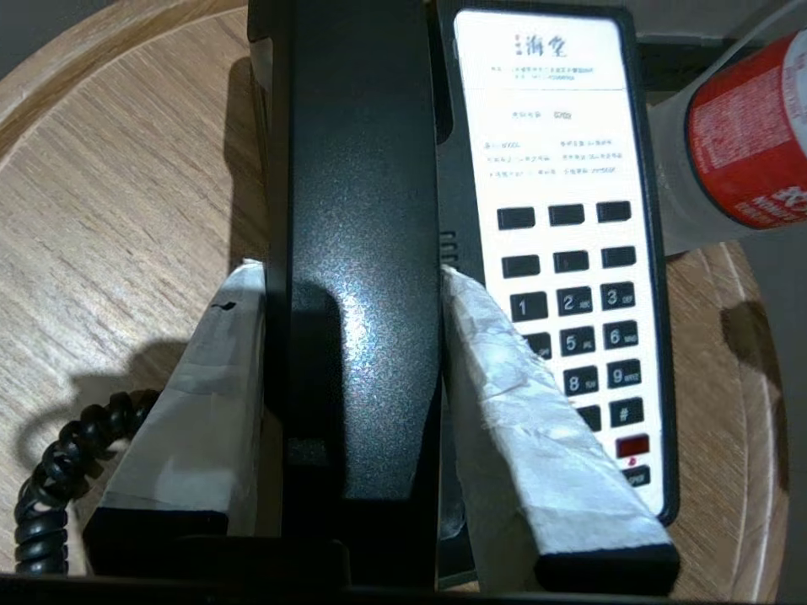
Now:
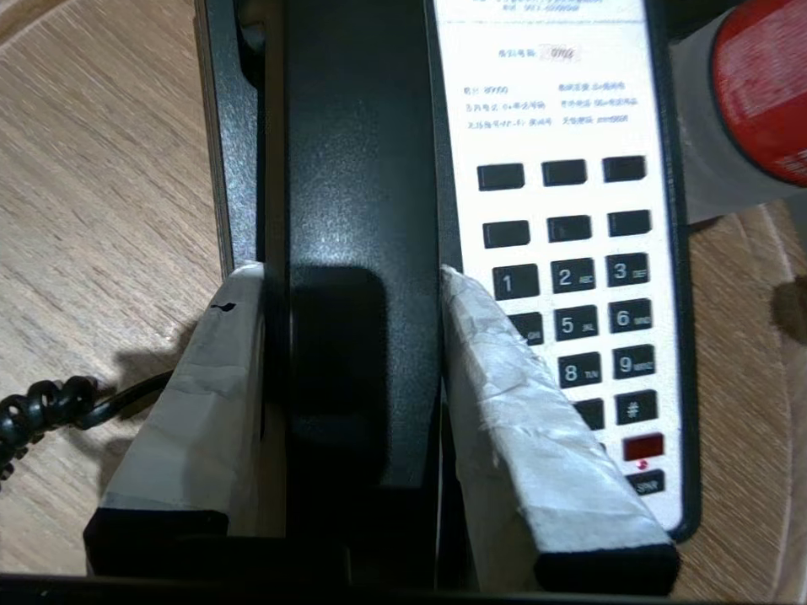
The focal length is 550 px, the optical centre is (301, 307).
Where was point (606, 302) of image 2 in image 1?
[601, 323]
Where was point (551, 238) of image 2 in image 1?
[557, 270]
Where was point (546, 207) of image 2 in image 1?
[552, 244]
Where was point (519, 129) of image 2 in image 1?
[530, 178]
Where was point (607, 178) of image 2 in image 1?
[600, 219]
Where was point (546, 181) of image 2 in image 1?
[552, 222]
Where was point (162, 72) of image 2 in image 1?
[224, 109]
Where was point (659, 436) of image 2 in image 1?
[645, 436]
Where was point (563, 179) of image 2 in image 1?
[566, 220]
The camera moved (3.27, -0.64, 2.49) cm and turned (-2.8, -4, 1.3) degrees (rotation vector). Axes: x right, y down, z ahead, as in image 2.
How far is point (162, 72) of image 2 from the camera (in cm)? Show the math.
Match in image 1: (224, 109)
Lens distortion: small
With the camera's turn undone = (224, 109) rotated by (2.8, 4, -1.3) degrees = (257, 81)
Disparity in x = 257 - 162 = 95 px
Pixels from centre = 257 - 301 = -44 px
Depth = (focal length * move right - pixels from centre * move ahead) / disparity = (550 * 3.27 - (-44) * 2.49) / 95 = (1798.5 - (-109.56)) / 95 = 1908.06 / 95 = 20.1 cm
